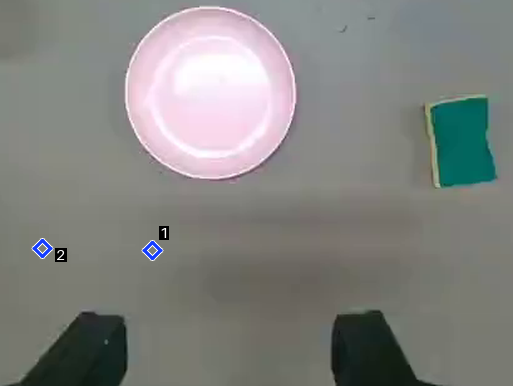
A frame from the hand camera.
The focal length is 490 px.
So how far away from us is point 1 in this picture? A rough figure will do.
61 centimetres or so.
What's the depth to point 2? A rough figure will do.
62 centimetres or so.
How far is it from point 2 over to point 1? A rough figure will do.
~14 centimetres
